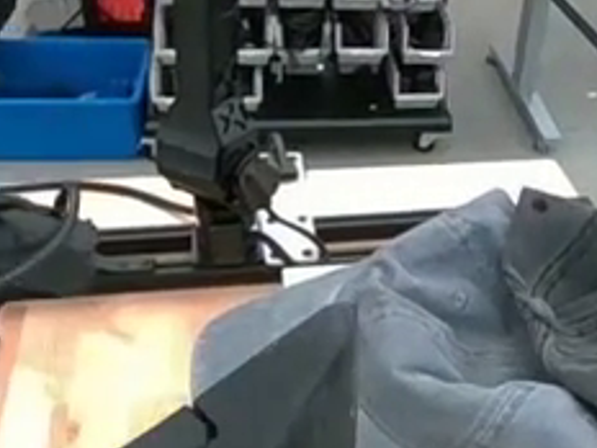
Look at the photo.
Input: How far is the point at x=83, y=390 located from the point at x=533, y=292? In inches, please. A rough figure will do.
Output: 16 in
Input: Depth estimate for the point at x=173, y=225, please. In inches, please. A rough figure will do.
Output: 33 in
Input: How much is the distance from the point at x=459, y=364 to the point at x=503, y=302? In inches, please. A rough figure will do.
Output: 2 in
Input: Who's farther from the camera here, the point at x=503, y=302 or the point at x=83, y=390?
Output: The point at x=83, y=390
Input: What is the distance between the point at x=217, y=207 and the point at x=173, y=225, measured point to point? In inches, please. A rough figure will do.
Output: 3 in
